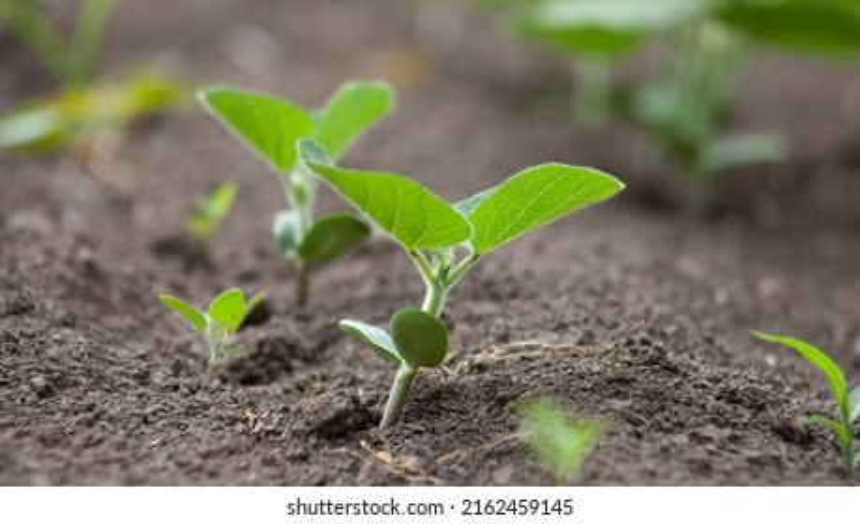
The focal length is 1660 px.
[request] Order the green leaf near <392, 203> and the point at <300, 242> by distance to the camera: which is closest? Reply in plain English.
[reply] The green leaf near <392, 203>, I think.
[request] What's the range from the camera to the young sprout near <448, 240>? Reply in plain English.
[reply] Somewhere near 385 millimetres.
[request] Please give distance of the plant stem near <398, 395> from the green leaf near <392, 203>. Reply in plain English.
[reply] approx 52 millimetres
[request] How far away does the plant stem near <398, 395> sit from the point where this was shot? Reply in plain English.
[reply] The camera is 405 millimetres from the plant stem near <398, 395>.
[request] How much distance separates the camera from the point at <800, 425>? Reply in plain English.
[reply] I'd estimate 407 millimetres.
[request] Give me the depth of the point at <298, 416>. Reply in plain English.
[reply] I'd estimate 410 millimetres.
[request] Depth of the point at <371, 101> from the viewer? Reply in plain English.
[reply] I'd say 454 millimetres.
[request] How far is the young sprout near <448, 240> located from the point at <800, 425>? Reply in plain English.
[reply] About 100 millimetres apart.
